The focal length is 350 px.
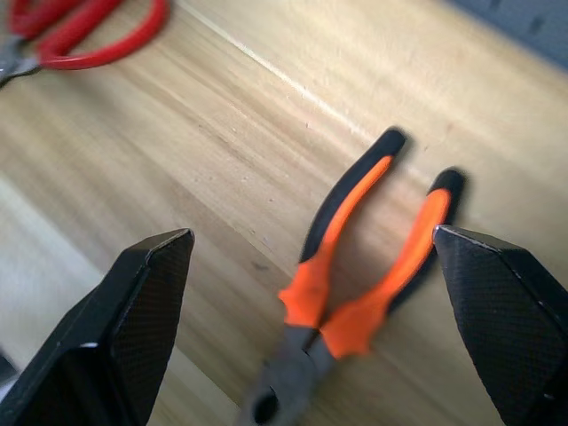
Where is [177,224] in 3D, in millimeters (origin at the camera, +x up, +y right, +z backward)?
(-6, -51, -174)

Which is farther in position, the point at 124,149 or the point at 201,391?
the point at 124,149

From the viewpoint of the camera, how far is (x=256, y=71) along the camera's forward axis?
196mm

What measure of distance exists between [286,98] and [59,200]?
0.131 m

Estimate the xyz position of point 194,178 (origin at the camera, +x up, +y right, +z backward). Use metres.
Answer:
(0.017, -0.044, -0.180)

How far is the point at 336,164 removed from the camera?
17.8cm

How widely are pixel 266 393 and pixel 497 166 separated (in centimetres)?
15.4

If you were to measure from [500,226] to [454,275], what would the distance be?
0.095 m

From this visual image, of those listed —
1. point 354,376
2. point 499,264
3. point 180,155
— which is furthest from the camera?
point 180,155

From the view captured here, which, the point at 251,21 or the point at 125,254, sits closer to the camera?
the point at 125,254

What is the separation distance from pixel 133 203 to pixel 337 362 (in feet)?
0.408

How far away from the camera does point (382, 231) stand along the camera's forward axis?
16.6cm

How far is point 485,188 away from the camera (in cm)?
17.1

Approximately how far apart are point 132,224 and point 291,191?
0.082m

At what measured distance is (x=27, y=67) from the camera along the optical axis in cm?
19.7

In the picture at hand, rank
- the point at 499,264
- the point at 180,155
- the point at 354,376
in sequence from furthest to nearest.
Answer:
the point at 180,155 > the point at 354,376 > the point at 499,264

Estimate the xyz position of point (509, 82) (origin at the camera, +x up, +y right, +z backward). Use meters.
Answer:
(0.072, 0.128, -0.191)

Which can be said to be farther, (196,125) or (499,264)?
(196,125)

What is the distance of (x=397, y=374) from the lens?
0.491 ft

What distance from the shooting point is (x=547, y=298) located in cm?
6.2

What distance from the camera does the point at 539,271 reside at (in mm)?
69

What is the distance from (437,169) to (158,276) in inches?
5.87

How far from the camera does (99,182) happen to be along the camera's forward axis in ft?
0.592
